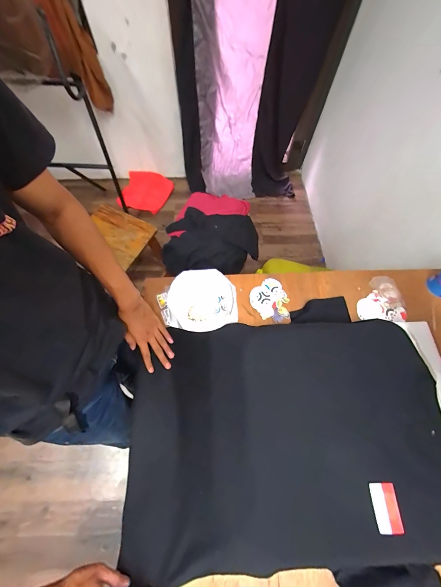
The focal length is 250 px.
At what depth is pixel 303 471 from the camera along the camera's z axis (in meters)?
0.47

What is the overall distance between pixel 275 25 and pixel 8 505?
8.351 feet

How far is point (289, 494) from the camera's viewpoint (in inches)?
17.83

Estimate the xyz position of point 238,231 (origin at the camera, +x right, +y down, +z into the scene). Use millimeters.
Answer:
(77, -264, 1062)

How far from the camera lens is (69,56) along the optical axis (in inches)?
47.30

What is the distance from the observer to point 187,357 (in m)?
0.61

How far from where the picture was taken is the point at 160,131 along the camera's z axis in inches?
63.06

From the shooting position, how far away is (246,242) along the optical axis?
1081 millimetres

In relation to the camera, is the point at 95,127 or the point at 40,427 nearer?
the point at 40,427

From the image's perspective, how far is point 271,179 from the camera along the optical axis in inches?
78.17

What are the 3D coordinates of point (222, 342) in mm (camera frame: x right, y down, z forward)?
(4, 114, 577)

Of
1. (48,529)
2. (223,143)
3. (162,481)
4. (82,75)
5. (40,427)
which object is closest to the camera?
(40,427)

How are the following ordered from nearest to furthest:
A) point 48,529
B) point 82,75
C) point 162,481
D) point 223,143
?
point 162,481
point 48,529
point 82,75
point 223,143

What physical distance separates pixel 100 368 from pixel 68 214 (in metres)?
0.29

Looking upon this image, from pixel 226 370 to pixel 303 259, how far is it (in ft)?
4.53

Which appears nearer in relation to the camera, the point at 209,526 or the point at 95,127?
the point at 209,526

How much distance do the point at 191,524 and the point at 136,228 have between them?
104.2 centimetres

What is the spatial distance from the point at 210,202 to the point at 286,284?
645 millimetres

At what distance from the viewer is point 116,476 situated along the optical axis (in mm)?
1193

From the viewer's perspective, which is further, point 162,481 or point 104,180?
point 104,180

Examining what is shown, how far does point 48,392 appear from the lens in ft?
1.18

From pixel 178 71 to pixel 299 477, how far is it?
1.80 m

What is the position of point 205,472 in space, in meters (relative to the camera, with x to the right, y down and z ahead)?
(-0.031, 0.362, 0.501)
